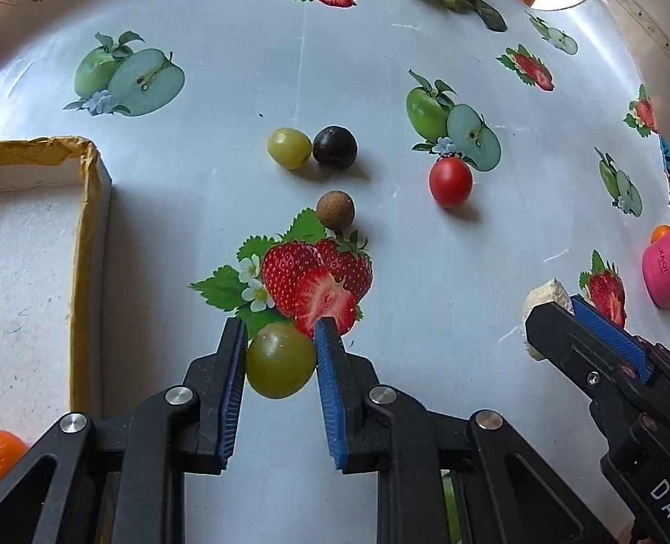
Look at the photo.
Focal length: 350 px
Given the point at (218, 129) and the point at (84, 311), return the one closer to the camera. It's the point at (84, 311).
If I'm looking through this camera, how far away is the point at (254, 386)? That's 0.116 meters.
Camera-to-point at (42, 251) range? I'd estimate 0.147 meters.
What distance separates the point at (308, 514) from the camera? About 0.145 meters.
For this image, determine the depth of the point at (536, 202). 0.257 meters or so.
